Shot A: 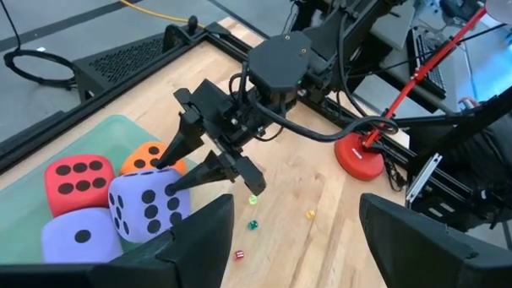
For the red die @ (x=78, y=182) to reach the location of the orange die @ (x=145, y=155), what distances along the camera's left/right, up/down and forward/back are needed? right by 66 millimetres / up by 37 millimetres / forward by 60 millimetres
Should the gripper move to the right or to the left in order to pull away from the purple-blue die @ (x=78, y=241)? right
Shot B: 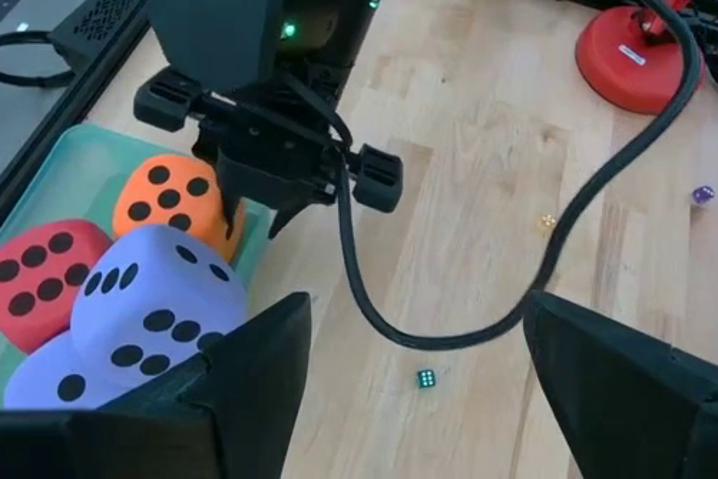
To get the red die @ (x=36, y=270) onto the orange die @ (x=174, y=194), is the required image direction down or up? up
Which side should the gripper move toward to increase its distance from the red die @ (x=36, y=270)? right
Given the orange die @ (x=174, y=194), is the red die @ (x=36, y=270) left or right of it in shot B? left
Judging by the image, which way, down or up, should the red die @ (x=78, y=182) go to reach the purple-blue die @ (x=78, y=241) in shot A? down
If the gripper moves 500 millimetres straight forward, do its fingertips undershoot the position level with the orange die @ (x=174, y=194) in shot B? no
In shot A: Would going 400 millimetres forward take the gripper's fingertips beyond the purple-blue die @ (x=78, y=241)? yes
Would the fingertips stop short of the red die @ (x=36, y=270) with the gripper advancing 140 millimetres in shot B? yes
